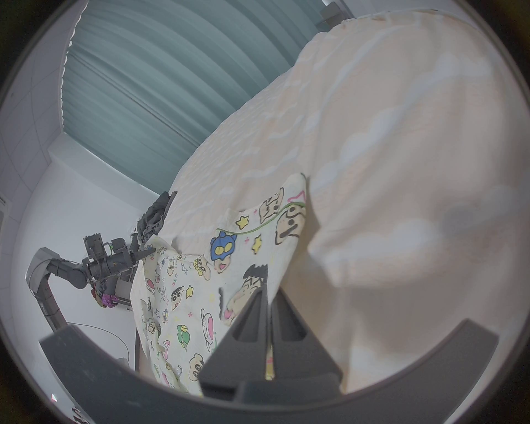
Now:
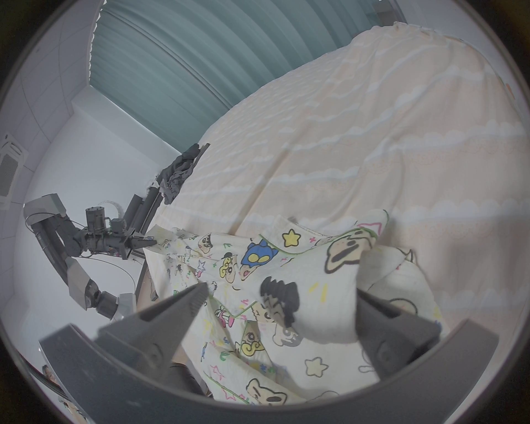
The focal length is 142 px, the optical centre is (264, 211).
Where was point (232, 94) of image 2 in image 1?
[198, 132]
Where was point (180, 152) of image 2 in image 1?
[158, 194]
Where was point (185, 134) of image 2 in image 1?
[160, 177]
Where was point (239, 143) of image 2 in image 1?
[194, 199]
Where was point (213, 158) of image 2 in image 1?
[176, 213]
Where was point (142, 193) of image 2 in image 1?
[125, 241]
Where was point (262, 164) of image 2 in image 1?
[205, 238]
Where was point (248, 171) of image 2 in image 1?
[195, 243]
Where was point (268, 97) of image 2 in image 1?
[224, 136]
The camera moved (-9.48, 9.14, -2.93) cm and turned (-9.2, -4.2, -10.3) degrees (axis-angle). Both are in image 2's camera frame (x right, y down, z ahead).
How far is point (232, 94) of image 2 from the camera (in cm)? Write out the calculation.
In image 1: (198, 132)
Lens distortion: too large to triangulate
Depth ≈ 124.4 cm
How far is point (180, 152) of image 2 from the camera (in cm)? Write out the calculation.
In image 1: (158, 194)
Lens distortion: too large to triangulate
Depth ≈ 233.5 cm
